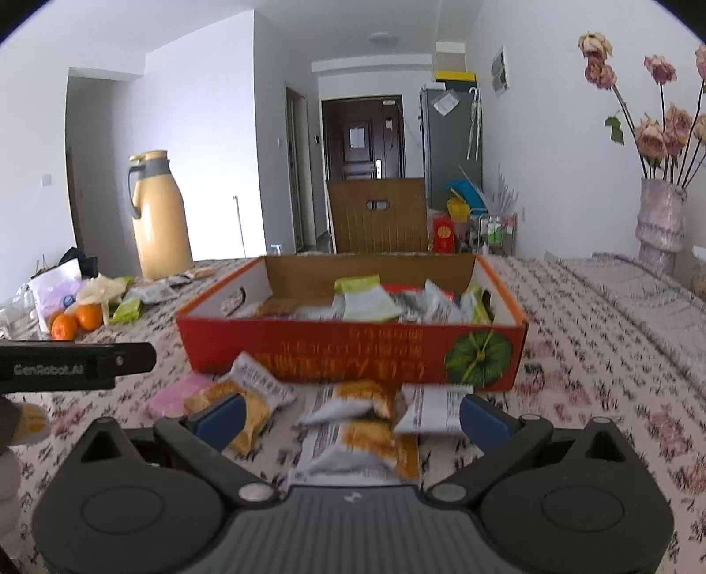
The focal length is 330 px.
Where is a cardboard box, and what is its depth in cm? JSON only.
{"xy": [376, 216], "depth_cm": 122.1}
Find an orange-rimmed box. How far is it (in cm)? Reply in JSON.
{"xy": [393, 353], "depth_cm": 26.5}
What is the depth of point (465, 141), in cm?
258.7
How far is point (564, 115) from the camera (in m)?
0.99
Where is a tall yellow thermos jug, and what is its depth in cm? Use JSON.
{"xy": [155, 202], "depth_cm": 61.0}
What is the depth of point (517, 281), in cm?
53.5
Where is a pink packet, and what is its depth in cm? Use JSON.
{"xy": [167, 401], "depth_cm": 24.5}
